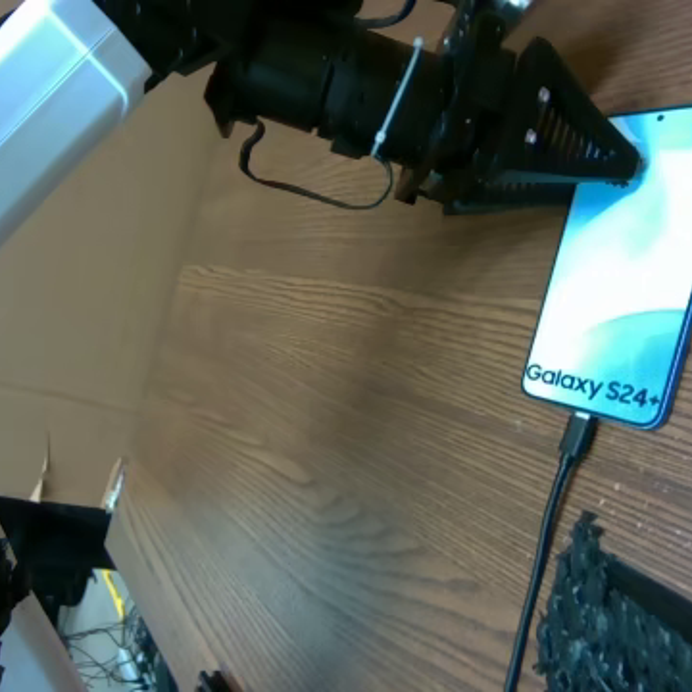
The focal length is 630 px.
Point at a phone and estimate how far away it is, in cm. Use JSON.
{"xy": [642, 229], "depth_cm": 31.1}
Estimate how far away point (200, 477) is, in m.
0.69
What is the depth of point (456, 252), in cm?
43.4
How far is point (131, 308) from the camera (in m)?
0.89
